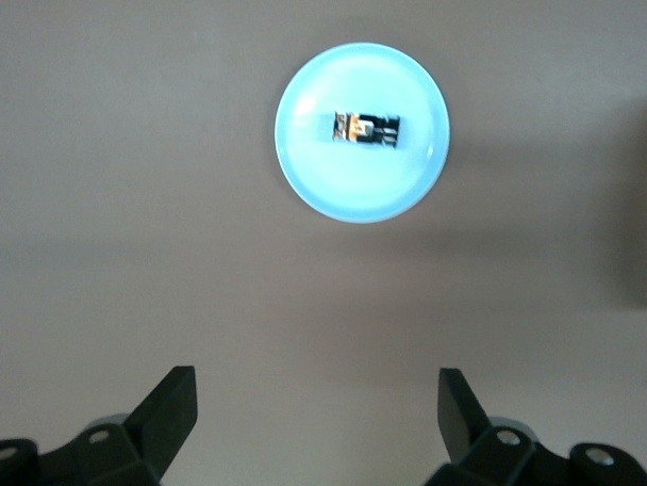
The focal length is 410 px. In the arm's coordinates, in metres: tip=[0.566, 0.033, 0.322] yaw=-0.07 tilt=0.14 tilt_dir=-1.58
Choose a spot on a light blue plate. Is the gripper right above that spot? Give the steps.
Light blue plate: at (357, 182)
Spot straight below the gripper: (331, 224)
Offset right in the image ~ 0.031 m
Offset up in the image ~ 0.048 m
Image right, in the arm's axes = (cos(yaw), sin(yaw)) = (cos(-0.07), sin(-0.07)) = (0.998, -0.070)
Image up, in the arm's axes = (-sin(yaw), cos(yaw)) = (0.070, 0.998)
Move = offset right * image right + offset up * image up = 0.031 * (0.998, -0.070) + 0.048 * (0.070, 0.998) = (0.034, 0.046) m
Goal = tip + move = (0.566, 0.033) + (0.034, 0.046) = (0.600, 0.079) m
Distance to move = sqrt(0.034**2 + 0.046**2) = 0.057 m
Lined up (within 0.02 m)? 0.057 >= 0.02, so no
